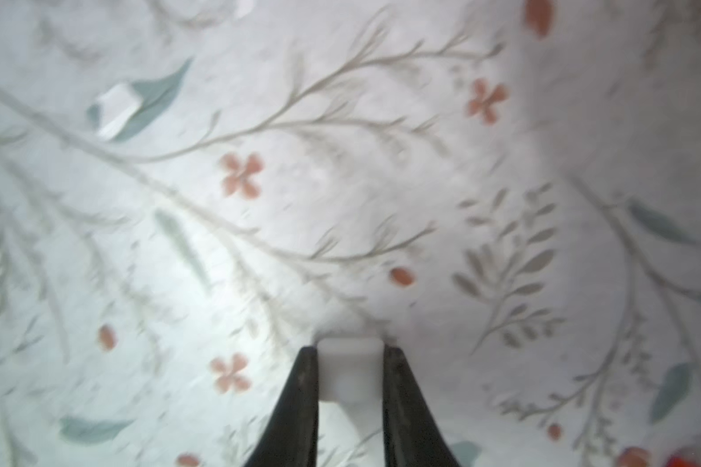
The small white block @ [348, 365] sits 0.002 m from the gripper's fingertips.
